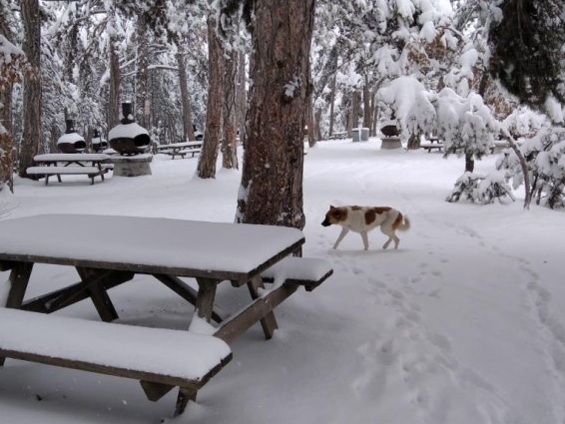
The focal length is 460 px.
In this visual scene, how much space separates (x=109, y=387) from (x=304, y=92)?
2715 mm

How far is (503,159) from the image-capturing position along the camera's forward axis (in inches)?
400

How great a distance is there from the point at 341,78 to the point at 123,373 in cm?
2964

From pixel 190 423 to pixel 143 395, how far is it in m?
0.45

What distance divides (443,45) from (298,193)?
11.3 m

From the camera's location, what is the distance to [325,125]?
59.1 m

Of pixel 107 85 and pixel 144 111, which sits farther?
pixel 107 85

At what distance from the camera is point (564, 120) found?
9.63m

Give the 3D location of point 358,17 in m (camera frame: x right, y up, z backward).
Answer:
(2.94, 7.50, -17.74)

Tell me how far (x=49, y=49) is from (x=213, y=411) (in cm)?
1926

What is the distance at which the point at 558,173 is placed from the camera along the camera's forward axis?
9.08 meters

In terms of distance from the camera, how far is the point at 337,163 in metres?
18.1

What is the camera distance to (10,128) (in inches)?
457

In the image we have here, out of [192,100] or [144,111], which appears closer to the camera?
[144,111]

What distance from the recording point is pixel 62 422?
7.87 feet

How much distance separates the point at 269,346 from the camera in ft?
10.8

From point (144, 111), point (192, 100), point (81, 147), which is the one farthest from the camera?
point (192, 100)

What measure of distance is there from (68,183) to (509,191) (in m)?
11.7

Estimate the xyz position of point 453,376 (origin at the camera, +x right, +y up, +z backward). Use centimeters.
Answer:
(108, -104, -292)

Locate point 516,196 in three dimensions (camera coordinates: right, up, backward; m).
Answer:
(6.08, 0.42, -11.94)

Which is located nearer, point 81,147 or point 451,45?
point 451,45

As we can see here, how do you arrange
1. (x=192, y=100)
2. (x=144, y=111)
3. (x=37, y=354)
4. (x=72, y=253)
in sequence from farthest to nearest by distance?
(x=192, y=100) → (x=144, y=111) → (x=72, y=253) → (x=37, y=354)

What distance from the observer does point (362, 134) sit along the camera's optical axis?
96.1ft
